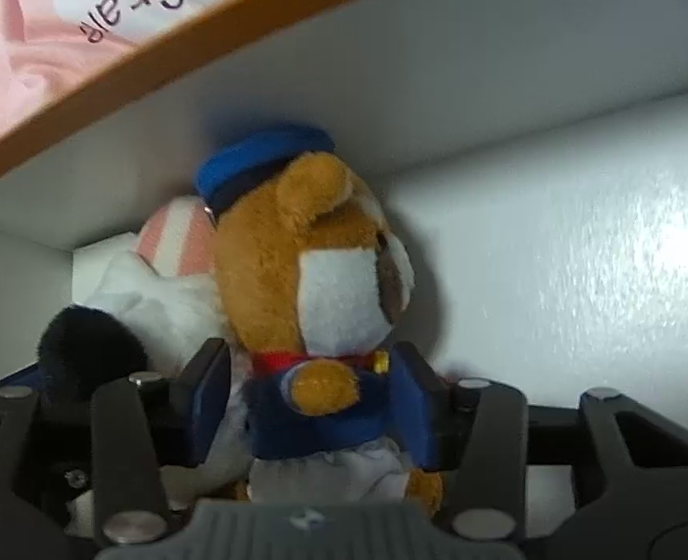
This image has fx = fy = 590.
The point at column 559, row 70 appears at a camera distance of 142 mm.
The camera sees the point at column 56, row 223 at a depth of 220 mm.
Comparing the point at column 576, row 271 and the point at column 681, row 5, the more distant object is the point at column 576, row 271.
In camera coordinates, the point at column 356, row 55 has a depth of 133 mm.
The z-distance from the camera to the point at column 272, row 405 is 146 mm.
The Euclidean distance from the point at column 559, row 70 to the point at column 55, row 364 measures 157 mm.
